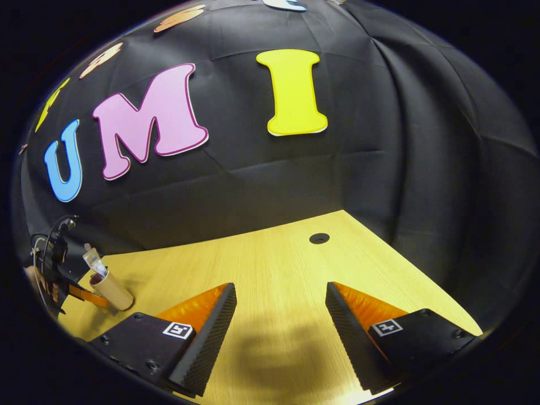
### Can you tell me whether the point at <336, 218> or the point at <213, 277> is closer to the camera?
The nearer one is the point at <213, 277>.

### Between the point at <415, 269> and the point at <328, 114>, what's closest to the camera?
Closer: the point at <415, 269>

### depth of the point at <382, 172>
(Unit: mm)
The camera is 495 millimeters from the point at <382, 172>.

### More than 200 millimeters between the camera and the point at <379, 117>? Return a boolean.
True

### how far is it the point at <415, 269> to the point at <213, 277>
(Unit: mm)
That's roughly 441 millimeters.

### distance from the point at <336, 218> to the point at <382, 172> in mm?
Straight line: 229 millimeters.

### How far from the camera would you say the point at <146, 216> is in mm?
490 millimeters from the camera.

